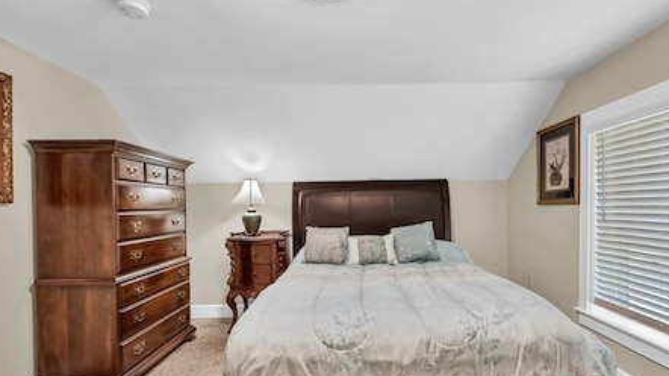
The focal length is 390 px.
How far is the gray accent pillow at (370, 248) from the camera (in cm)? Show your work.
Edges: (357, 250), (387, 250)
Real size ≈ 26.8 cm
Size in pixels = 387 - 357 = 30 px
Distance = focal length · real size / size in pixels = 390 · 26.8 / 30 = 348.4 cm
